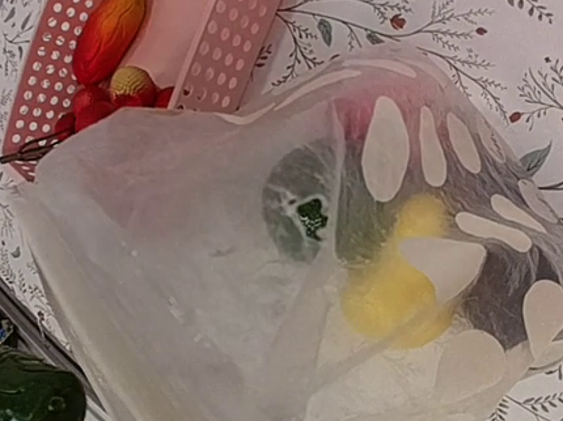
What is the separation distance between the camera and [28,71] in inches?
14.18

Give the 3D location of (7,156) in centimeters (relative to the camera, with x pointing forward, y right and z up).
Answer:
(37.0, -26.2, 5.2)

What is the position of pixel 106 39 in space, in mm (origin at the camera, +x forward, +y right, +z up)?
(364, -158, 155)

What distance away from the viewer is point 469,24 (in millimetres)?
262

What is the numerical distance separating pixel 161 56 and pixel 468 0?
261 millimetres

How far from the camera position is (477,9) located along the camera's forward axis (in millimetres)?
259

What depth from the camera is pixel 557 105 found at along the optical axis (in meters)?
0.24

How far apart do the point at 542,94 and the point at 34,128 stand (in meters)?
0.44

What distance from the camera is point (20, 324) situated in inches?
19.76

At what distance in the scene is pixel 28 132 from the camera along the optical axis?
1.272 feet

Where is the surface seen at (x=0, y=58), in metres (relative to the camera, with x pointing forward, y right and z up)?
(0.533, -0.406, 0.222)

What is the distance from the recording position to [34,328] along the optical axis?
0.49 meters

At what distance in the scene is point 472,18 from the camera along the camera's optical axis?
10.25 inches

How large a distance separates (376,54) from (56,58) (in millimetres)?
302

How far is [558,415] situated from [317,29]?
320 mm

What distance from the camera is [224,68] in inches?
11.82
